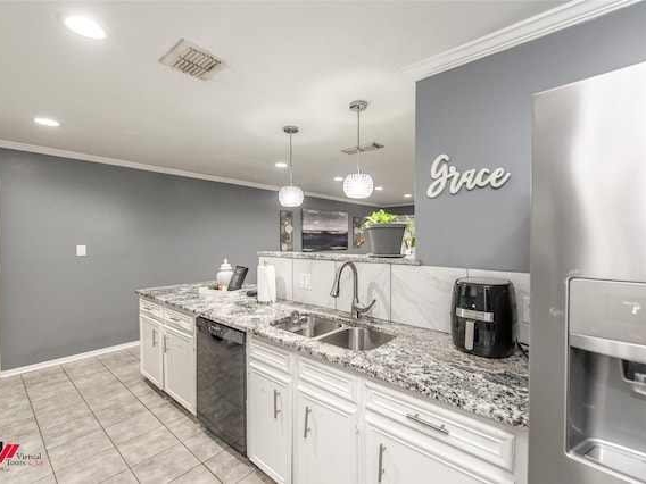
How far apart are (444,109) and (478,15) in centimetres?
46

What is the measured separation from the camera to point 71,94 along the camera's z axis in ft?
7.22

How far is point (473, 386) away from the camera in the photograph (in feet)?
3.41

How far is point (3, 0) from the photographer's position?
4.39 feet

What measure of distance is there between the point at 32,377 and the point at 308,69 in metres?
4.04

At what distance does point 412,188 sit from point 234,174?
342 centimetres

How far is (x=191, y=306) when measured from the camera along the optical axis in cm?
229

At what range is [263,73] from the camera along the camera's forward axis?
1.88 meters

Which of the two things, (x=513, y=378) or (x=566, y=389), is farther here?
(x=513, y=378)

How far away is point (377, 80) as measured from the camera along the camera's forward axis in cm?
193

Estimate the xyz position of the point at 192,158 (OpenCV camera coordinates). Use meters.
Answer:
(-1.64, -1.06, 3.90)

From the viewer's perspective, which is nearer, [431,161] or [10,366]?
[431,161]

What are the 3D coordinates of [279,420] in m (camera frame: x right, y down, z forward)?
(-0.23, 0.97, 1.63)

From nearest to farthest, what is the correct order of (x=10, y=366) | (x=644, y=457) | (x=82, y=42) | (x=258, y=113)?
(x=644, y=457), (x=82, y=42), (x=258, y=113), (x=10, y=366)

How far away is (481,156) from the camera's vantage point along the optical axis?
1559 millimetres

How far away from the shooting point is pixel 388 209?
8.90 metres

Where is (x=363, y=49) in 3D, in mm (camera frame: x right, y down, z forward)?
(223, -1045, 1615)

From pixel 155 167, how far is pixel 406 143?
343 cm

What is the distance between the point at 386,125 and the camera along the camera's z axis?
2.73 metres

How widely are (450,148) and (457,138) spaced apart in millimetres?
63

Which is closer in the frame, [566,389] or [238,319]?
[566,389]

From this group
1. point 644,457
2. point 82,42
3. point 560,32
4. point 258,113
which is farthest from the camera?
point 258,113

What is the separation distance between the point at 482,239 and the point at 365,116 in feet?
4.93
